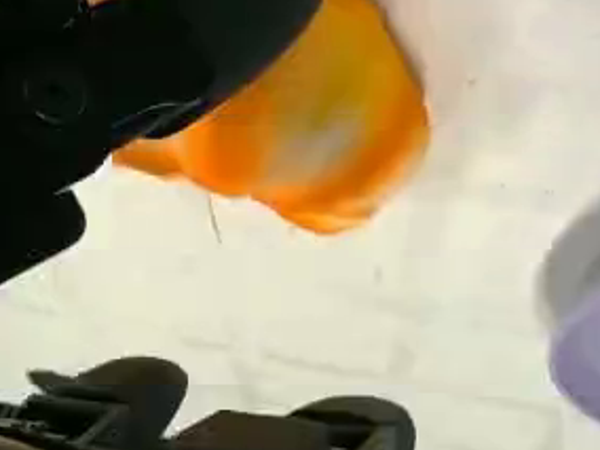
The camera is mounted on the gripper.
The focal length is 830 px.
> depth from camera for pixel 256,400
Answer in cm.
49.3 centimetres.
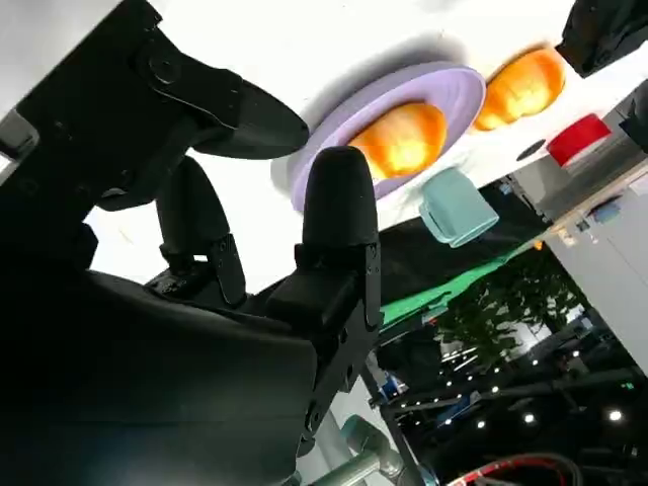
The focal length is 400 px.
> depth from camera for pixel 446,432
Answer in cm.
485.5 centimetres.
